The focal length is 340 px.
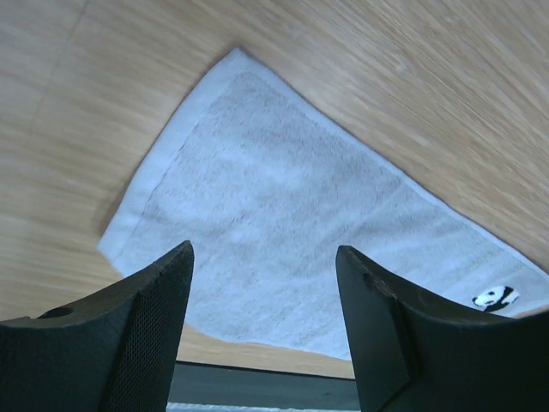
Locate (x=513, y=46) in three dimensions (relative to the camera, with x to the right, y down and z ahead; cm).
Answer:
(14.2, -9.6, 19.9)

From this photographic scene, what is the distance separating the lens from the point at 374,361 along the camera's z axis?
98 mm

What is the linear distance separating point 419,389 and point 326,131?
170 mm

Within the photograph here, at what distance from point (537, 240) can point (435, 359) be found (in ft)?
1.22

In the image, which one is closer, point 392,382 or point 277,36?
point 392,382

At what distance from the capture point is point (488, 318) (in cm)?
6.7

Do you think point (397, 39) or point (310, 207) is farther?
point (310, 207)

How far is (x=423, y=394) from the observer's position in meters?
0.07

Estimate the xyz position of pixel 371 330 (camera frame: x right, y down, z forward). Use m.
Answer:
(0.029, 0.037, 0.101)

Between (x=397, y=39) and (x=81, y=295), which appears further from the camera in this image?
(x=81, y=295)

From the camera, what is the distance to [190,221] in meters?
0.25

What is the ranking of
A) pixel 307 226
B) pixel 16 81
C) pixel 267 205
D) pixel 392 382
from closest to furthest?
pixel 392 382, pixel 16 81, pixel 267 205, pixel 307 226

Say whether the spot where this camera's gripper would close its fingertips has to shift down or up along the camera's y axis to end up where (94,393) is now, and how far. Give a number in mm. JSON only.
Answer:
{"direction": "down", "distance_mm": 19}

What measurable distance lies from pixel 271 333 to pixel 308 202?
0.652ft

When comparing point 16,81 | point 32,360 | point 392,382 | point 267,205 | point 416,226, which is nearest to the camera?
point 32,360

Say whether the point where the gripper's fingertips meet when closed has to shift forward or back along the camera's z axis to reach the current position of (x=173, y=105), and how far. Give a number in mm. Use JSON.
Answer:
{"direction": "forward", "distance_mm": 41}

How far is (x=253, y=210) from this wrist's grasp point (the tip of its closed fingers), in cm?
10.6

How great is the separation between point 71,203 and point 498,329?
0.800 ft

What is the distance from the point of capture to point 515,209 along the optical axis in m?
0.31

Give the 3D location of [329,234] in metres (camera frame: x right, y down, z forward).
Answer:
(0.046, 0.023, 0.285)

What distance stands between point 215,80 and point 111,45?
0.174 feet

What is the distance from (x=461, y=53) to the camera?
0.645 ft

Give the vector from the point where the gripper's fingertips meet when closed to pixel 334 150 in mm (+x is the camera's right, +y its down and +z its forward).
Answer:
(43, -57, 79)

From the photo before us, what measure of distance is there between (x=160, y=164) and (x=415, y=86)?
0.546 feet

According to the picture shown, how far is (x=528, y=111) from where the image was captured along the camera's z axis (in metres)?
0.23

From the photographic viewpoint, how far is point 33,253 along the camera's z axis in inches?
9.72

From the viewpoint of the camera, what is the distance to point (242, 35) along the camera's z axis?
171 mm
